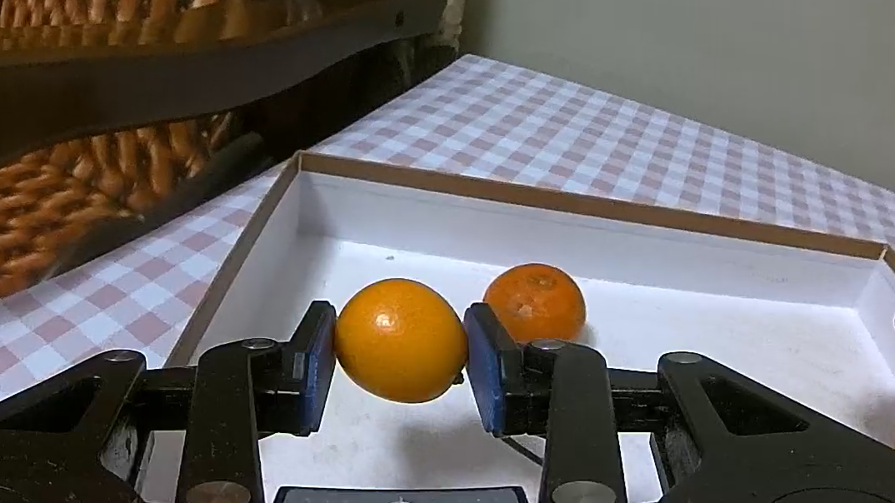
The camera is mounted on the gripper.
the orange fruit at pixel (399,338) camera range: 134 millimetres
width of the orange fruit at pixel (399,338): 30 millimetres
